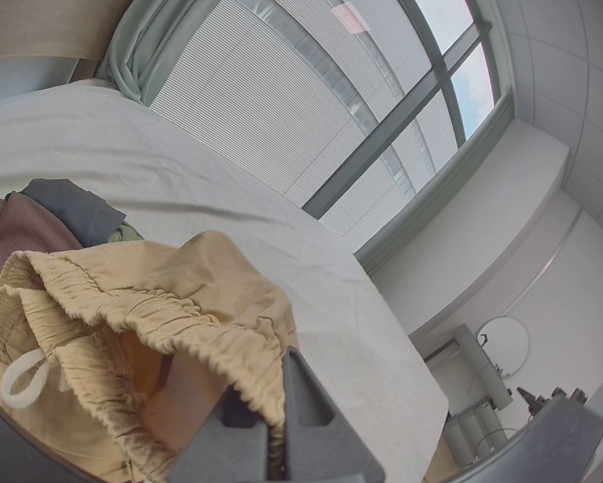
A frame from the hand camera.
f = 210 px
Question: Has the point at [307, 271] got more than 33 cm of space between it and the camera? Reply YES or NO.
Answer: YES.

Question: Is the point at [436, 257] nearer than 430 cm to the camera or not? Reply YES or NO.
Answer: YES.

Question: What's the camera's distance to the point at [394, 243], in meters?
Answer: 2.010

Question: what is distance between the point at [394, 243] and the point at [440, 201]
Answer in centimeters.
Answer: 64.7

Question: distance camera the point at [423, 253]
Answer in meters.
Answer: 1.972

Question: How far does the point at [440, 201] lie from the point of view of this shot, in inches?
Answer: 74.6

